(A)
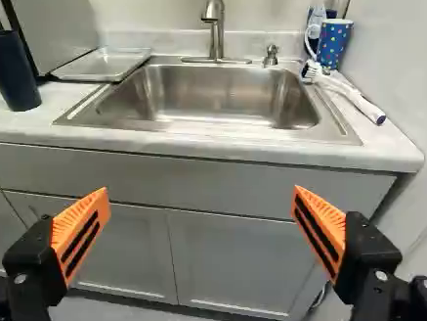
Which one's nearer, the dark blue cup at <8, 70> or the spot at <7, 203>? dark blue cup at <8, 70>
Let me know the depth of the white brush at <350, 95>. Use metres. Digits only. 0.585
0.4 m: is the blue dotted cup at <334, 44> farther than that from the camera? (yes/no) Yes
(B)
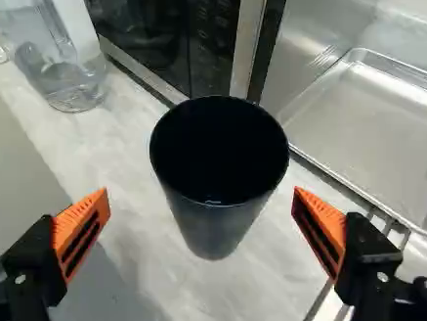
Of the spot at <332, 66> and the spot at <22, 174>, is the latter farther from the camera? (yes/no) Yes
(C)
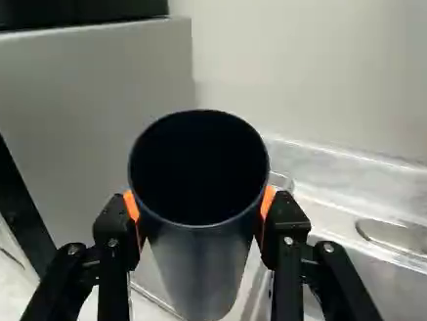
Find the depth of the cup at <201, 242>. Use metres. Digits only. 0.107
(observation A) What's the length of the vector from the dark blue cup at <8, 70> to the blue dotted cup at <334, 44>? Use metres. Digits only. 0.873
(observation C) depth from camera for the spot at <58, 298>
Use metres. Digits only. 0.098
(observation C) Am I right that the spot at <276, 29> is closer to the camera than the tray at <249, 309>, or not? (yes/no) No
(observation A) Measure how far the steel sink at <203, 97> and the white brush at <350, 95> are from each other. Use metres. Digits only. 0.476
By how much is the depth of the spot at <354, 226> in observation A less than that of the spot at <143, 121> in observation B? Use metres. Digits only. 0.248
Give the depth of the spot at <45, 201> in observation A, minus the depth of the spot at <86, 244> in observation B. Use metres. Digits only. 0.460
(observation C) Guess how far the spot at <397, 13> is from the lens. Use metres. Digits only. 0.347
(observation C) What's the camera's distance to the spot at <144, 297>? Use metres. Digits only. 0.327
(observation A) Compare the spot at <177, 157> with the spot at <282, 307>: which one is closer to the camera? spot at <177, 157>
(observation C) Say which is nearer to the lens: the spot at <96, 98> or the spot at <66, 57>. spot at <66, 57>
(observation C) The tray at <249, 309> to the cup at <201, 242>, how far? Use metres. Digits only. 0.246
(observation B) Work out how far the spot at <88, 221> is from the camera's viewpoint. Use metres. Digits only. 0.148
